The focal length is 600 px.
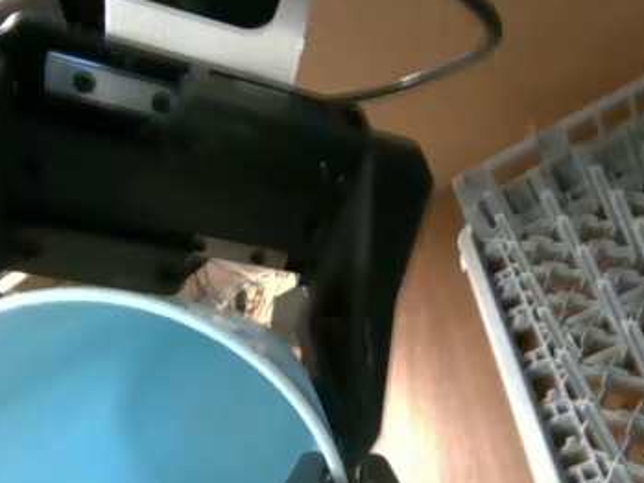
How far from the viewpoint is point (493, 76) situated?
80.1 cm

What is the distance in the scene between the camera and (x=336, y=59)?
0.809m

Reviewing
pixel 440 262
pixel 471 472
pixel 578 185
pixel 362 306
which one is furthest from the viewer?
pixel 440 262

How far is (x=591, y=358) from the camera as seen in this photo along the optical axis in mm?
525

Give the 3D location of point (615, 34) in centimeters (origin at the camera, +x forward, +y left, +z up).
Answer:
(75.8, -37.5, 26.5)

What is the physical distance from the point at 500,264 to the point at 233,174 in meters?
0.589

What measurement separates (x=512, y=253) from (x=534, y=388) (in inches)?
7.42

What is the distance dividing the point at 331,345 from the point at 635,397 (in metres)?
0.435

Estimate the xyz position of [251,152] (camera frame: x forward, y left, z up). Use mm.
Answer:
(159, 18, 23)

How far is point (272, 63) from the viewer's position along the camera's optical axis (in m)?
0.160

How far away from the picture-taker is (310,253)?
17.5 cm

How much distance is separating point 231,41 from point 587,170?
61.9 cm

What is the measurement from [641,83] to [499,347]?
339 mm

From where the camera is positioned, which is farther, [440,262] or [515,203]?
[440,262]

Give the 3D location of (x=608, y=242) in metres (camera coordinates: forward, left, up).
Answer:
(0.616, -0.300, -0.001)

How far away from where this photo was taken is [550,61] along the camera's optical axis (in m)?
0.783

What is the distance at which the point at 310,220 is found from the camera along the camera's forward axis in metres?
0.172

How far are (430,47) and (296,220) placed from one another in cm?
68.3

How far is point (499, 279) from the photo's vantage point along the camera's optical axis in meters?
0.679

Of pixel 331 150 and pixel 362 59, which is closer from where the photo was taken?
pixel 331 150

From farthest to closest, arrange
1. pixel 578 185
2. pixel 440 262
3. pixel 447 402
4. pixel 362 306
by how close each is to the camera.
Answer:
pixel 440 262, pixel 578 185, pixel 447 402, pixel 362 306

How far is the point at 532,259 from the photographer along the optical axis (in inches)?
26.47

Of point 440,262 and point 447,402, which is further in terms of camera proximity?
point 440,262
